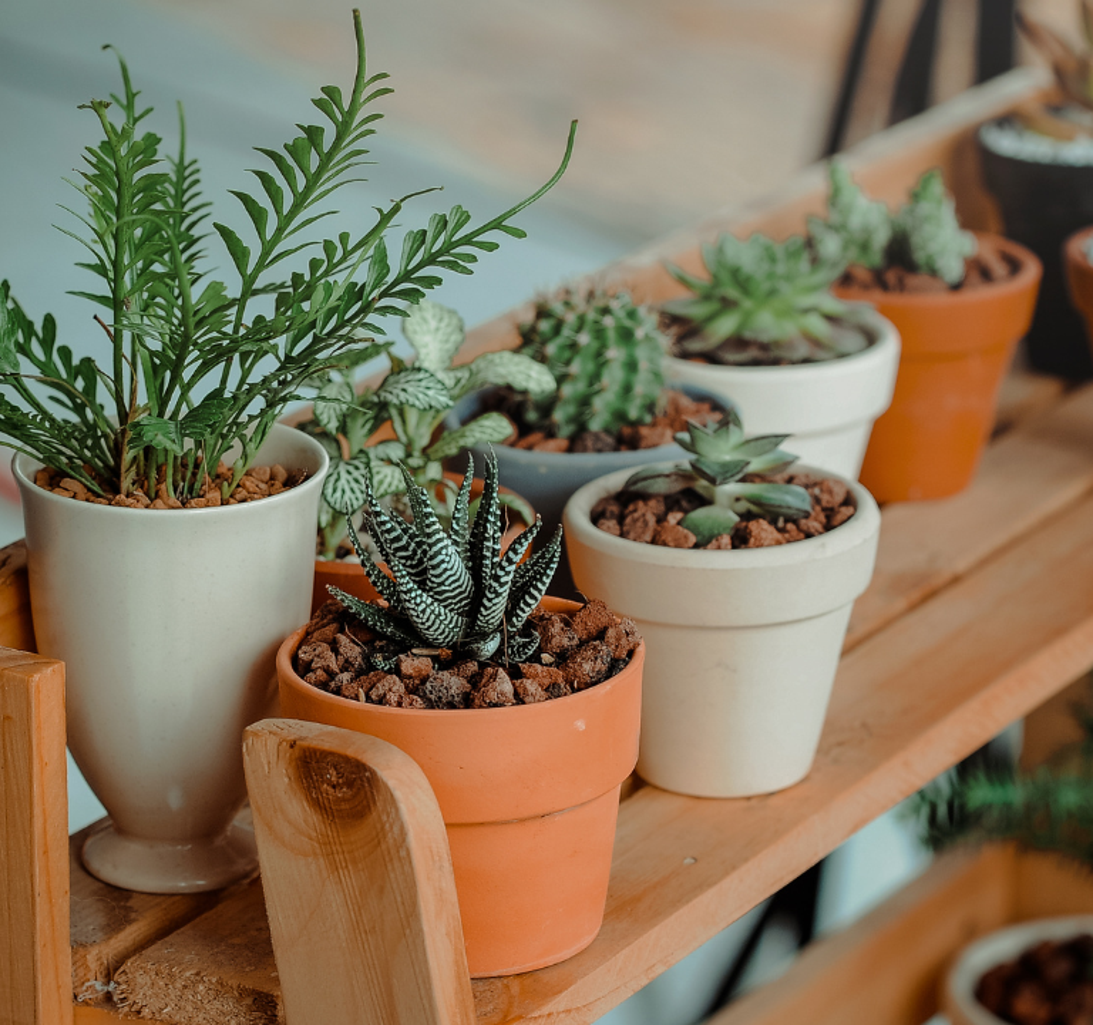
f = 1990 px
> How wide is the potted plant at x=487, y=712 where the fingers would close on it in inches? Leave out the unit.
3.9
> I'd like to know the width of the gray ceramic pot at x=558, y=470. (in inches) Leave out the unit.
3.3
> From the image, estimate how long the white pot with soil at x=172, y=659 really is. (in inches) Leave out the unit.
5.4
